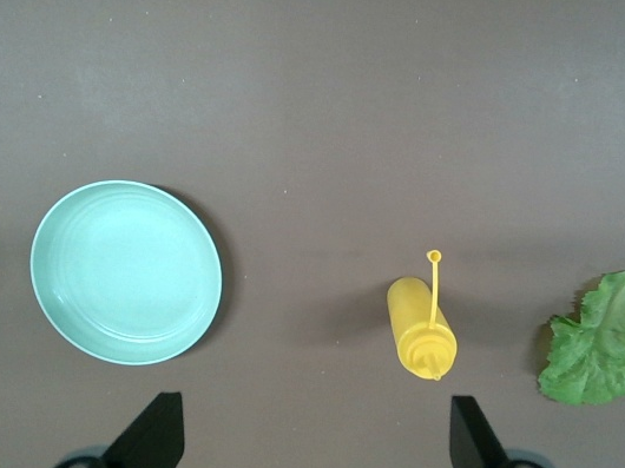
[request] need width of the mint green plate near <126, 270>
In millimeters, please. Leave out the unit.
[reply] 198
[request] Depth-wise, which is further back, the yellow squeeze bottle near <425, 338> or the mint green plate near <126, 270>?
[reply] mint green plate
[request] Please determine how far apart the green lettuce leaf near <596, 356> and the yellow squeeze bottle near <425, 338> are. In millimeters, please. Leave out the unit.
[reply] 270
